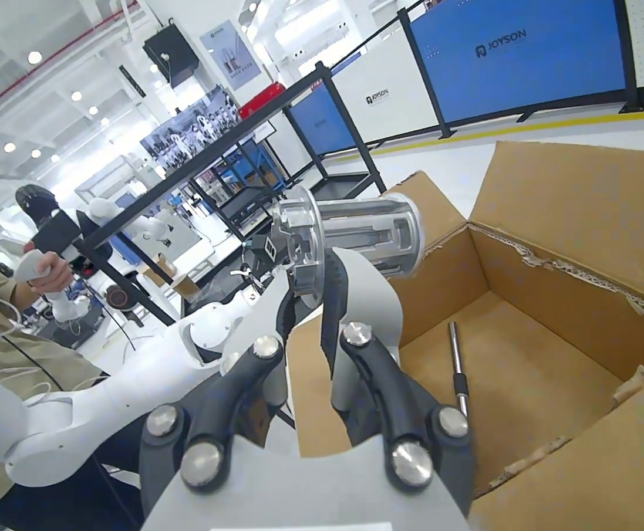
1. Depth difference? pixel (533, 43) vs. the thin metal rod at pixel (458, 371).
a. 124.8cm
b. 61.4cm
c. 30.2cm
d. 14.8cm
a
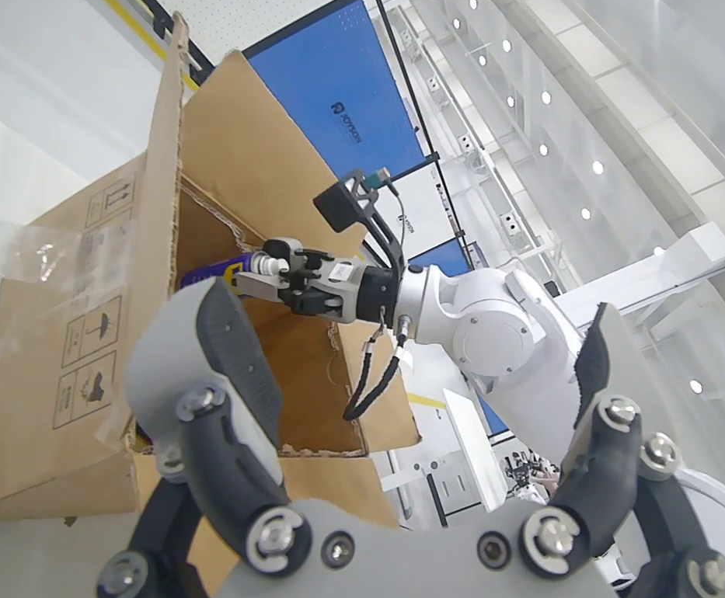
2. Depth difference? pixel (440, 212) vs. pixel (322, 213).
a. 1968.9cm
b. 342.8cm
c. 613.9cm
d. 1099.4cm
b
